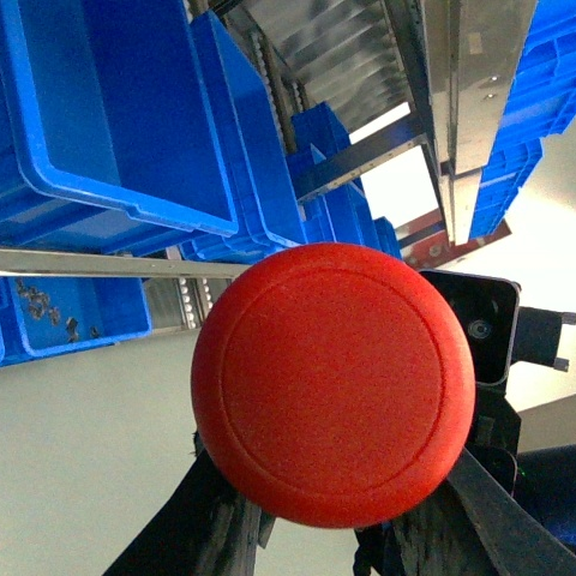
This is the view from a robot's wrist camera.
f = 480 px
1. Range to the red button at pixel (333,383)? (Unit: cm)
6.4 cm
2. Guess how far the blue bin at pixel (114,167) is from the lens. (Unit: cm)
67.7 cm
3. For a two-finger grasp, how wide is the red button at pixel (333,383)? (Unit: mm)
39 mm
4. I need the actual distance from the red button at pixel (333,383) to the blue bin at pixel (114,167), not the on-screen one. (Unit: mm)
684 mm
